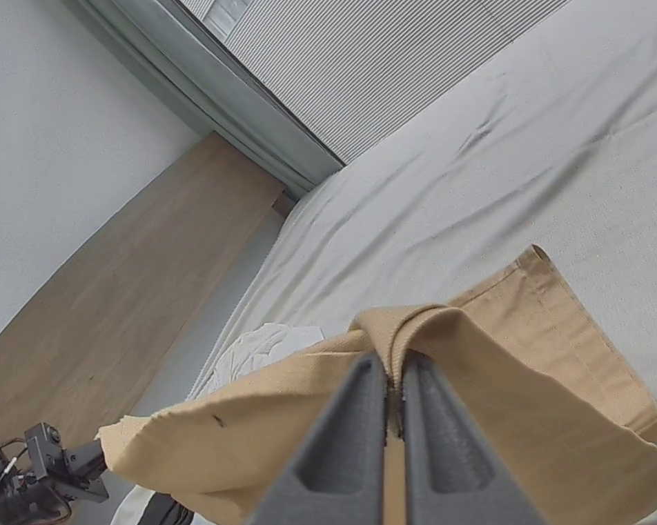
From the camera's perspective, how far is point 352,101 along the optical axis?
1.243 meters

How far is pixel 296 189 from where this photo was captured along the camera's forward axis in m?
1.477

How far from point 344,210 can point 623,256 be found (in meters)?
0.744

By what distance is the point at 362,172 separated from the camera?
1.057m

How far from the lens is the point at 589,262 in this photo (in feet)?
0.884

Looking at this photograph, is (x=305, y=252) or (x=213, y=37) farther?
(x=213, y=37)

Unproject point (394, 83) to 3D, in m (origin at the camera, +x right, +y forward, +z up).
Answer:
(0.222, 1.133, 0.624)

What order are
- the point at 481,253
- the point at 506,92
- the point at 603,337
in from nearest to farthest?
1. the point at 603,337
2. the point at 481,253
3. the point at 506,92

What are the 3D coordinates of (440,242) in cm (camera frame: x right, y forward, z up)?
(15.5, 48.5, 2.4)

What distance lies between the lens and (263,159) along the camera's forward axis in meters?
1.401

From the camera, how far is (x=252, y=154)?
1402 millimetres

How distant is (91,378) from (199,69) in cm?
106.1

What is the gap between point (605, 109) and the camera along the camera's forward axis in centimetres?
33.4

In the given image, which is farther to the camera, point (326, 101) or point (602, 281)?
point (326, 101)

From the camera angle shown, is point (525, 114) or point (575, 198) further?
point (525, 114)

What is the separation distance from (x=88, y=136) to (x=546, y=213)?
142.6cm

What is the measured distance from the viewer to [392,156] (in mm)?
931

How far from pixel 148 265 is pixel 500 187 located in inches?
40.67

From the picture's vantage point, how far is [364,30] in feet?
3.393

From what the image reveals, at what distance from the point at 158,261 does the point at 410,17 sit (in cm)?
112.9

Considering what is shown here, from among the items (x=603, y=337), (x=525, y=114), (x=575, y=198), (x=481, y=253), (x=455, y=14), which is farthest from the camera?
(x=455, y=14)

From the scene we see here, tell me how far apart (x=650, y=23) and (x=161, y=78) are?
1565 millimetres

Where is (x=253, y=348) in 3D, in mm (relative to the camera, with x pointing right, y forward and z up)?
(-136, 664, -156)
